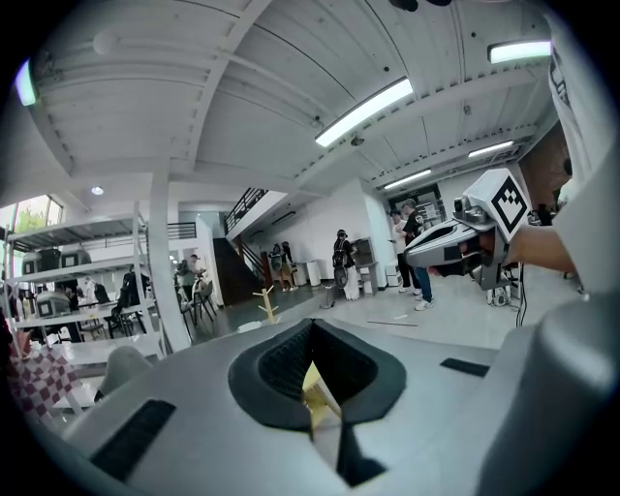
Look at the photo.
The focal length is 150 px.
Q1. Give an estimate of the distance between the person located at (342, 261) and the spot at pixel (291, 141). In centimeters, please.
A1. 235.9 cm

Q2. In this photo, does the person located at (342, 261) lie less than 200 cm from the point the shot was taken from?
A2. no

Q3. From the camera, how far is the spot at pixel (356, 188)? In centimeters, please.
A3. 333.1 cm

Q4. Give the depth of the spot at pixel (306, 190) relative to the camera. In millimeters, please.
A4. 3193 mm

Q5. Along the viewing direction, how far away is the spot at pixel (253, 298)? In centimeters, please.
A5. 375.2 cm

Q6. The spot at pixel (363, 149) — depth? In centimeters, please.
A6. 231.2 cm

